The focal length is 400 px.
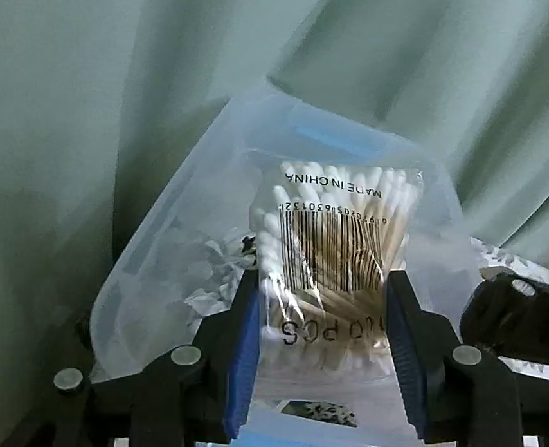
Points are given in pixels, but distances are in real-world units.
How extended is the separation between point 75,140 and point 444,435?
0.347 metres

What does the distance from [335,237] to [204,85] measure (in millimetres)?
318

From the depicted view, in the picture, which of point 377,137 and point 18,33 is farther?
point 377,137

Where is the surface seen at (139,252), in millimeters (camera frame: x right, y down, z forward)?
(-67, 15, 188)

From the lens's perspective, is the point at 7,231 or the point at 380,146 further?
the point at 380,146

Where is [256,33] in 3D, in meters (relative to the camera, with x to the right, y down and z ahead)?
(-0.021, -0.190, 0.366)

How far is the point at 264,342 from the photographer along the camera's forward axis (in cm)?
11.9

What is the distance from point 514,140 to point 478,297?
0.382 m

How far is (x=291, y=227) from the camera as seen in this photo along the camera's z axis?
0.383 ft

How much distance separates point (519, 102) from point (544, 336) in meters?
0.395

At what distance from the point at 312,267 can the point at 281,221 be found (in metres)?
0.017

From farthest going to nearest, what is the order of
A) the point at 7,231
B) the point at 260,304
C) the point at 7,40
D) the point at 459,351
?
the point at 7,231 > the point at 7,40 > the point at 260,304 > the point at 459,351

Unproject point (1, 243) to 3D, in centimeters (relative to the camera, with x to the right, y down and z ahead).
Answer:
(-23.1, 2.3, 27.6)

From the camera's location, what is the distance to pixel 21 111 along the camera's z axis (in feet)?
0.775

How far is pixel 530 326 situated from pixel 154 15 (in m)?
0.390

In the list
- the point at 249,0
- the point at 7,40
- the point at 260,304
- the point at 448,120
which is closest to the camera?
the point at 260,304

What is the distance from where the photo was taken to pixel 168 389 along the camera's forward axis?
0.240ft

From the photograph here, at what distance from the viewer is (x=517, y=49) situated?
1.205ft

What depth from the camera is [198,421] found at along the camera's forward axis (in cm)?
7.2

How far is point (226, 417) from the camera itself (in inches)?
2.87

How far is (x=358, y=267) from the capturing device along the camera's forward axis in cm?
12.0

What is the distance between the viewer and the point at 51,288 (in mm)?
378

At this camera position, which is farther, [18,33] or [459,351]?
[18,33]
